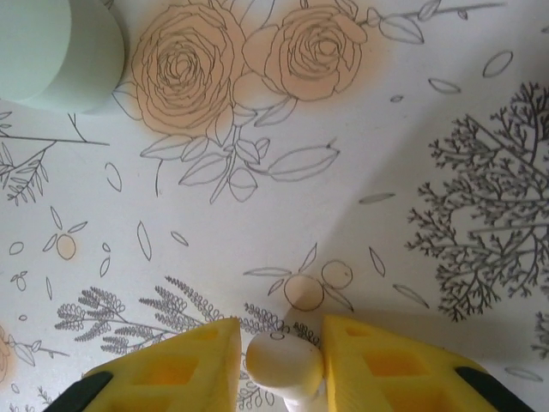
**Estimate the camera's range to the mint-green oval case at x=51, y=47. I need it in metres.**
It's about 0.088 metres away.

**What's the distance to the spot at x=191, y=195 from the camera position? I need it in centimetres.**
Maybe 10.5 centimetres.

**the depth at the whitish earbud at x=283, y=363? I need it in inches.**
It's roughly 3.3 inches from the lens.

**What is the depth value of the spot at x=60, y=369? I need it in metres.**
Depth: 0.126 metres.

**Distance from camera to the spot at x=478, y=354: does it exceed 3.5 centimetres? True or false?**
true

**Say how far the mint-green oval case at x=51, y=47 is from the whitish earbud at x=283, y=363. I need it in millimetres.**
Looks like 103 millimetres.

